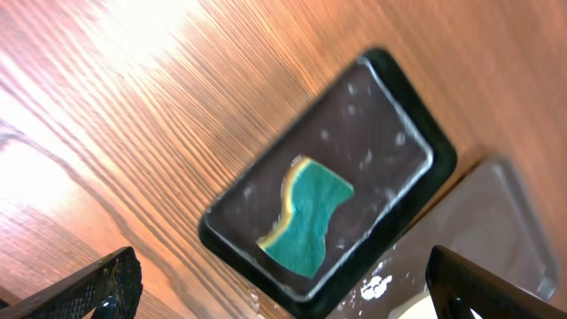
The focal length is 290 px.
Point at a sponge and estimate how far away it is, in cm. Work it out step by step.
Location: (306, 217)
Endpoints: (283, 267), (326, 168)
Apparent size = √((326 - 283)² + (267 - 168)²) = 108 px
Actual size ≈ 12.6 cm
Depth = focal length · actual size / apparent size = 290 · 12.6 / 108 = 33.8 cm
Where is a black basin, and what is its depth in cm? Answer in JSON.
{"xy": [416, 151], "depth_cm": 36.0}
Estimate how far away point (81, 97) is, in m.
0.258
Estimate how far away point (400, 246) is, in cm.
38.3
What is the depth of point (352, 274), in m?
0.355
